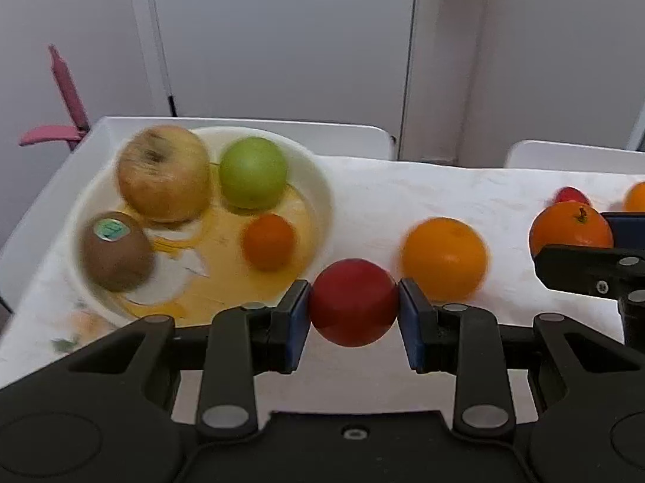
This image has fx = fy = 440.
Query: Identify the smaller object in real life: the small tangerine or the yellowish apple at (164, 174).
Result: small tangerine
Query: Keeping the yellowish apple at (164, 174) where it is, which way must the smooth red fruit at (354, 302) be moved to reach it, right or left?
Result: left
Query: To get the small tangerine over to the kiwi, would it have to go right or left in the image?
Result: left
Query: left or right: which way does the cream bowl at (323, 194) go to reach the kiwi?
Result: left
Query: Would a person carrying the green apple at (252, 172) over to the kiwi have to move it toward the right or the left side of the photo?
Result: left
